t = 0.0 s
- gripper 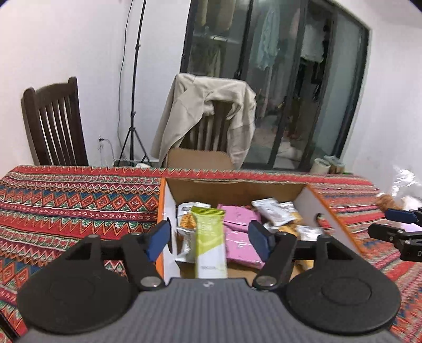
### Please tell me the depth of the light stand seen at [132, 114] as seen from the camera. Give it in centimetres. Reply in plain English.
Around 149.5 cm.

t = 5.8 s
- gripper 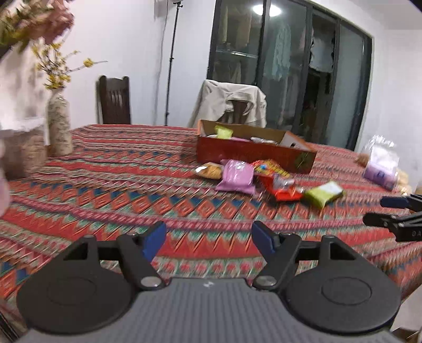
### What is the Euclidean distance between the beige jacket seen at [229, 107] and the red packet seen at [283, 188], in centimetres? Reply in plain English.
roughly 118.2 cm

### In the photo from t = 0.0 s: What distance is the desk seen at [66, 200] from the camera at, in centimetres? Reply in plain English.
Depth: 34.5 cm.

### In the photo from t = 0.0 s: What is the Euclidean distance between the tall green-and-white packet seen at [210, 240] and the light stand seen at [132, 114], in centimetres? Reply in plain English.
Around 150.5 cm.

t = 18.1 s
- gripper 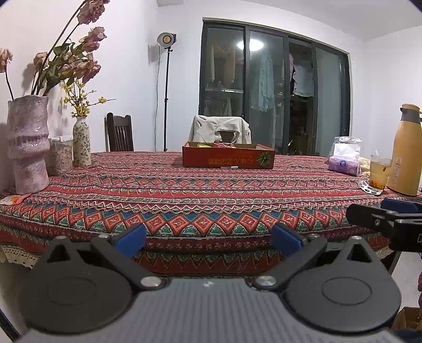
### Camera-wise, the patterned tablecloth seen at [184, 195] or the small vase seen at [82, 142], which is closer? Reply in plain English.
That's the patterned tablecloth.

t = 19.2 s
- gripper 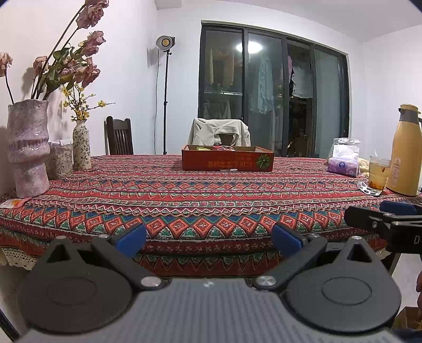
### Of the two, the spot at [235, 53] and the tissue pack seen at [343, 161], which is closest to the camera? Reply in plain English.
It looks like the tissue pack seen at [343, 161] is nearer.

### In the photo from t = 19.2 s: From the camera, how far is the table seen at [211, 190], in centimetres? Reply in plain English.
About 46.8 cm from the camera.

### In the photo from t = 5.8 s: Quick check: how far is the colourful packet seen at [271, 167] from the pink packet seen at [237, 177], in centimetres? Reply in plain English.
roughly 11.1 cm

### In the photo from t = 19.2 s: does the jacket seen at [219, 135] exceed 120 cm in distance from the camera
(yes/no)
Yes.

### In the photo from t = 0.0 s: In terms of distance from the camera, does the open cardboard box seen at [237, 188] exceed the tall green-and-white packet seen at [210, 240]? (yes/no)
Yes.

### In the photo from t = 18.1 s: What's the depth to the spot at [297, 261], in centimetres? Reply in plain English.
Around 7.1 cm.

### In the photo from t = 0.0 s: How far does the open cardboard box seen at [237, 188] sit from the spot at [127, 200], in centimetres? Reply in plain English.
Just about 23.2 cm.

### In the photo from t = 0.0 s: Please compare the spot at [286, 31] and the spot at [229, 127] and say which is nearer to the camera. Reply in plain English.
Closer: the spot at [229, 127]

